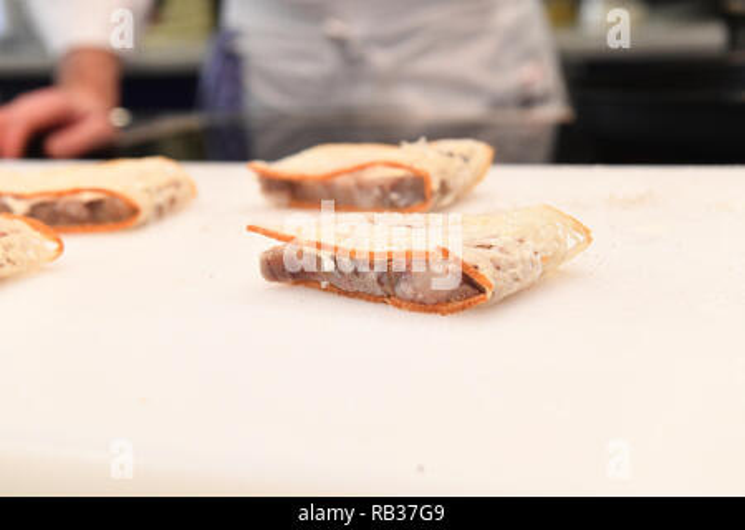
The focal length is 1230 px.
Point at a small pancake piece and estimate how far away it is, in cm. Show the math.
Location: (376, 176)
Opposite edges: (260, 183), (490, 164)
Size in the image = √((490 − 260)² + (183 − 164)²) = 231 px
True size ≈ 9.1 cm
Distance from the camera = focal length × true size ÷ size in the image = 1230 × 9.1 ÷ 231 = 48.5 cm
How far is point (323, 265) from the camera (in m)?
0.387
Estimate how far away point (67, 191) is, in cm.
46.4
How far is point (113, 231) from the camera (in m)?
0.472
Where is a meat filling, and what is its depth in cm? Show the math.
Location: (371, 279)
Opposite edges: (262, 264), (480, 293)
Size in the image = √((480 − 262)² + (293 − 264)²) = 220 px
True size ≈ 6.7 cm
Distance from the camera = focal length × true size ÷ size in the image = 1230 × 6.7 ÷ 220 = 37.5 cm
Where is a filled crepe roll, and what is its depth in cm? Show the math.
Location: (424, 255)
Opposite edges: (262, 262), (590, 242)
Size in the image = √((590 − 262)² + (262 − 242)²) = 329 px
True size ≈ 10.0 cm
Distance from the camera = focal length × true size ÷ size in the image = 1230 × 10.0 ÷ 329 = 37.4 cm
